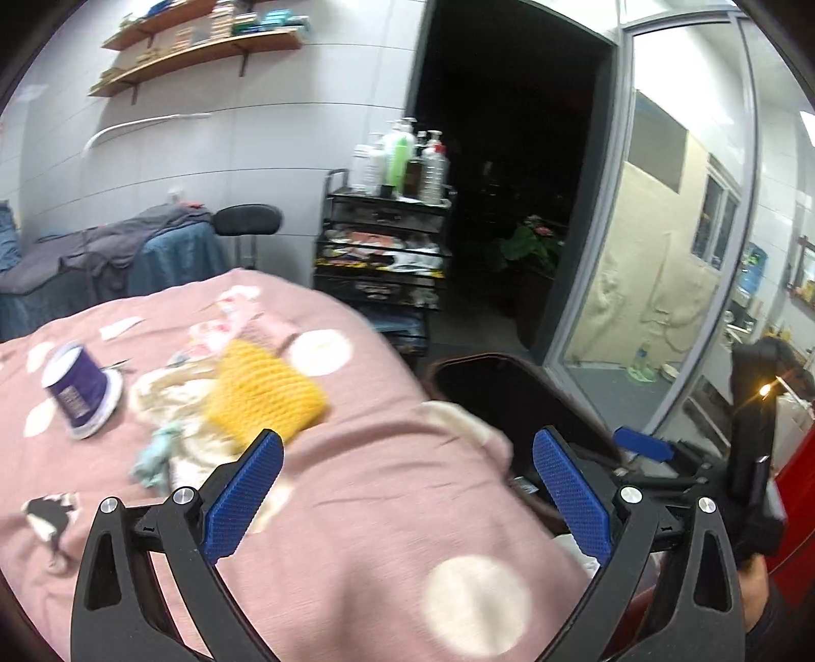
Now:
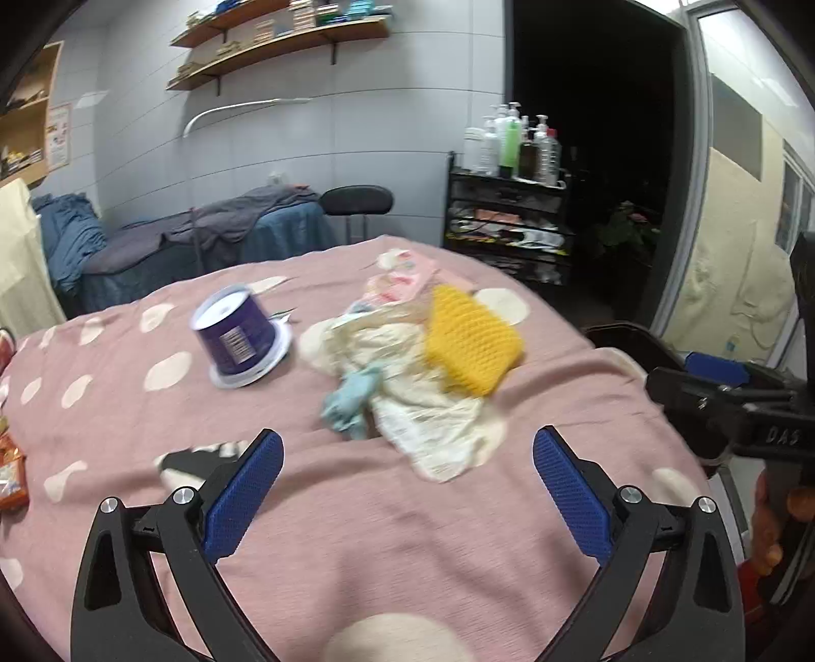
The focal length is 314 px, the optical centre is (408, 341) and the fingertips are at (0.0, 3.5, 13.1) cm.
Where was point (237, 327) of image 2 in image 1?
[70, 386]
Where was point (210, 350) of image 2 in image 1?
[59, 403]
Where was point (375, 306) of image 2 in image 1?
[192, 358]
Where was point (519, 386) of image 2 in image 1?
[302, 452]
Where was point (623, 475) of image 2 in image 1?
[385, 571]
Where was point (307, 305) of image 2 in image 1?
[144, 353]
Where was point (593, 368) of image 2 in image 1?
[396, 429]
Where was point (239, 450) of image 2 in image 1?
[75, 501]
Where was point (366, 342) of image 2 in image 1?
[172, 400]
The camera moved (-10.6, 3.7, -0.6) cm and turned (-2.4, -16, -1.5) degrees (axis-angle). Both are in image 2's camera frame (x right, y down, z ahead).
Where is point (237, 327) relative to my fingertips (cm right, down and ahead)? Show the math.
Same point in image 1: (70, 386)
Lens distortion: too large to triangulate
Depth ≈ 23.3 cm
Right of the camera ≈ -14.3 cm
Down from the camera ≈ -1.2 cm
Offset = (right, down, depth) − fingertips = (-14.3, -1.2, 23.3) − (0.0, 3.5, 13.1) = (-14.3, -4.7, 10.2) cm
Would the fingertips close on that exact spot? no
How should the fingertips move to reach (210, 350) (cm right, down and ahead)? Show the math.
Same point in image 1: (59, 403)
Lens distortion: too large to triangulate
Depth ≈ 23.5 cm
Right of the camera ≈ -17.4 cm
Down from the camera ≈ 0.7 cm
Offset = (right, down, depth) − fingertips = (-17.4, 0.7, 23.5) − (0.0, 3.5, 13.1) = (-17.4, -2.8, 10.4) cm
Would the fingertips close on that exact spot? no
